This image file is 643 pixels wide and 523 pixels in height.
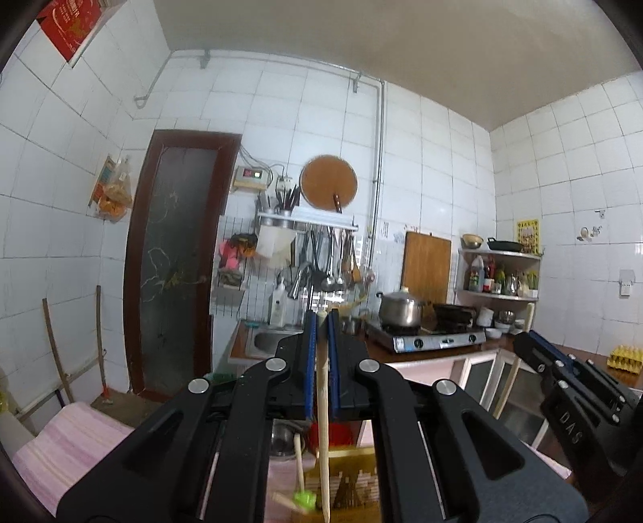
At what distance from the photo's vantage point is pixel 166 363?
132.3 centimetres

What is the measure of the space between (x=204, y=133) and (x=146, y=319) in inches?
50.52

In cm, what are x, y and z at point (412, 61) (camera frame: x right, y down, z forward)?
(68.5, -145.8, 133.7)

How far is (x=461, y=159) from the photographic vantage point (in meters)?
1.834

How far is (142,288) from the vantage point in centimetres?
129.5

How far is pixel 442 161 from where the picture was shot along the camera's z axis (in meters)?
1.778

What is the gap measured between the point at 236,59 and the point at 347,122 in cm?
102.9

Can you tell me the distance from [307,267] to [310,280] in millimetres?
77

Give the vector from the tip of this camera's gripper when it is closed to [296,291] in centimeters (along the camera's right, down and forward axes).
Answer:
(-14.1, 16.6, 127.3)

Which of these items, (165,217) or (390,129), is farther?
(390,129)

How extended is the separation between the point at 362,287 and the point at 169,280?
1.227 m

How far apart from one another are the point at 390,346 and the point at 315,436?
611mm

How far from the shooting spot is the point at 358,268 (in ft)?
4.981

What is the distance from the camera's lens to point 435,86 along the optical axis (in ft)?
5.121

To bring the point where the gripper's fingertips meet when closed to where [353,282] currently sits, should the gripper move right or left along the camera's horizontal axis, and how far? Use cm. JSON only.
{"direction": "right", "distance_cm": 20.0}

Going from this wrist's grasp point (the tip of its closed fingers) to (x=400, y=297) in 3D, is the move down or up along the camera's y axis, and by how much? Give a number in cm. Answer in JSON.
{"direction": "down", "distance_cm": 18.1}

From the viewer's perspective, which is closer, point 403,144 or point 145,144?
point 145,144

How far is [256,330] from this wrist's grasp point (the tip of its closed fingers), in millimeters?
1231

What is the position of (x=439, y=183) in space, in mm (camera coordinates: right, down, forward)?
(947, -578, 1761)

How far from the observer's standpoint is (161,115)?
4.200ft

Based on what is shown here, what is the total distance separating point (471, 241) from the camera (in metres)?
1.695

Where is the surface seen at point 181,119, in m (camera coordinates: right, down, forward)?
(-0.966, -0.943, 1.320)

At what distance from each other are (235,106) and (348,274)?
1364mm

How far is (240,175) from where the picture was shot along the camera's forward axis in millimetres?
1393

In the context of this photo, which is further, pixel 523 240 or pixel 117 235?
pixel 523 240
